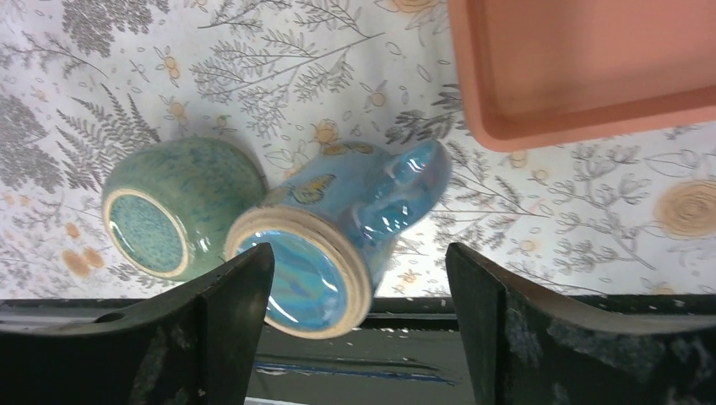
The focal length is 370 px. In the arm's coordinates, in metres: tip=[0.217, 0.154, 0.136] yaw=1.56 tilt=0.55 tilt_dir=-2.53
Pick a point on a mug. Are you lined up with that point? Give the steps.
Mug: pixel (332, 218)
Spot straight below the gripper: (383, 216)
Offset right in the picture ≈ -0.021 m
Offset up in the picture ≈ 0.001 m
Picture right, in the arm's axes = (cos(yaw), sin(yaw)) = (cos(1.56), sin(1.56)) = (0.011, 1.000)
Picture up, in the arm's axes = (-sin(yaw), cos(yaw)) = (-1.000, 0.011)
Move = offset right × picture right + offset up × picture up = -0.021 × (0.011, 1.000) + 0.001 × (-1.000, 0.011) = (-0.001, -0.021) m
Goal = tip + move = (0.217, 0.154) + (-0.001, -0.021) = (0.216, 0.133) m
Length of the move = √((-0.001)² + (-0.021)²) = 0.021 m
Lined up (within 0.02 m)? 0.021 ≥ 0.02, so no
